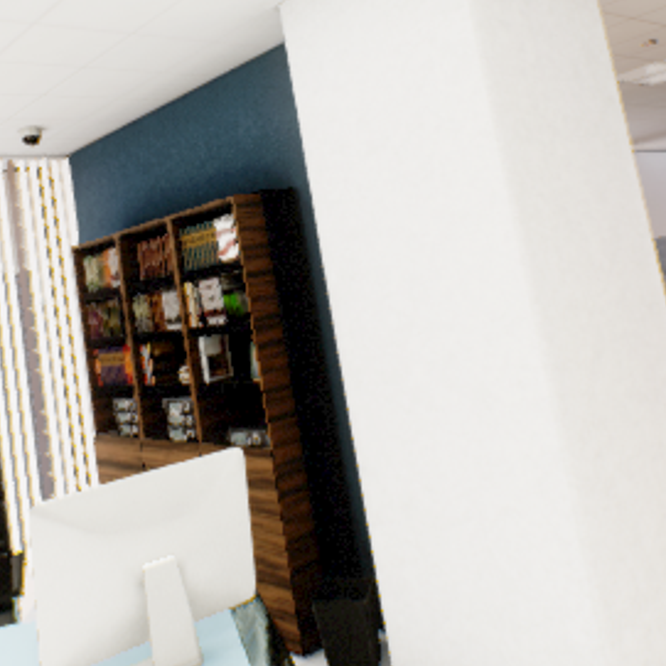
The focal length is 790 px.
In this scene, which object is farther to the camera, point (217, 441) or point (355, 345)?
point (217, 441)

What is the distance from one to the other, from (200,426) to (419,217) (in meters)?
1.88

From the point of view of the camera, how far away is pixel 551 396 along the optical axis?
9.51ft

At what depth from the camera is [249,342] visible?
458cm

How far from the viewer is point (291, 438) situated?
4041mm

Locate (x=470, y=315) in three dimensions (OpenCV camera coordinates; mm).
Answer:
(491, -92, 3058)

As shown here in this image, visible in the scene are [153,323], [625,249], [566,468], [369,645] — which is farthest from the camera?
[153,323]

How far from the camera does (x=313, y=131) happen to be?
344 cm

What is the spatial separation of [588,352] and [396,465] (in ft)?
2.95

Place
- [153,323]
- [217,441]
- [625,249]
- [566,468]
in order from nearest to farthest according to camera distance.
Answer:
[566,468] < [625,249] < [217,441] < [153,323]

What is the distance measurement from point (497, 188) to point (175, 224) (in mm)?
2051

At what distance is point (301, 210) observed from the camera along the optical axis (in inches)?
163

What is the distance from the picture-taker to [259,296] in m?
3.95

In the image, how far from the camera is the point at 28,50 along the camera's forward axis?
11.2 feet

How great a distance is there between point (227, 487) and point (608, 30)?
13.6 ft

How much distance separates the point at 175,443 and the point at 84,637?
2.41 m

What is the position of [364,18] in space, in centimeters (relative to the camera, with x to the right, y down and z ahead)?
(13, -131, 313)

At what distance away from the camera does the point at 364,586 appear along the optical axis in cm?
395

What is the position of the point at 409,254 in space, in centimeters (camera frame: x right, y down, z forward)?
(29, -34, 320)

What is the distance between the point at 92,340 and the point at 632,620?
11.3ft

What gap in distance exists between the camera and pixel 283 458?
13.1 feet

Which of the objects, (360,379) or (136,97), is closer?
(360,379)
